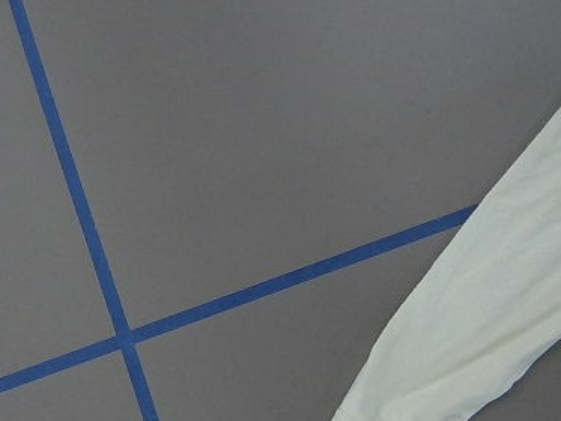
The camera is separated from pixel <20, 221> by 0.50 m.
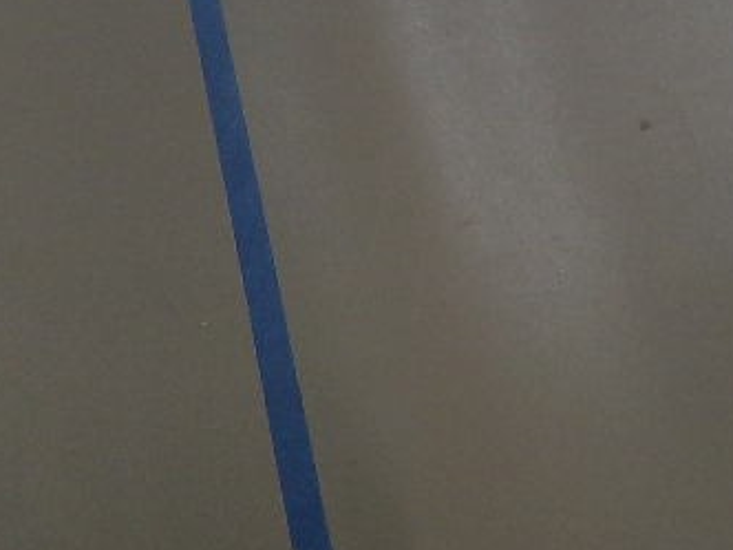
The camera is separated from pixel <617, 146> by 0.30 m.
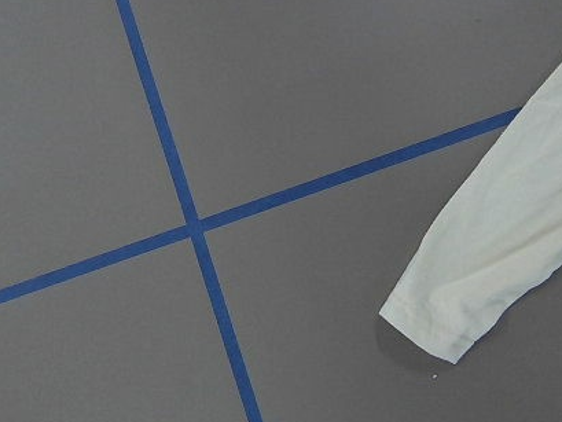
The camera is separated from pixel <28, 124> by 0.51 m.
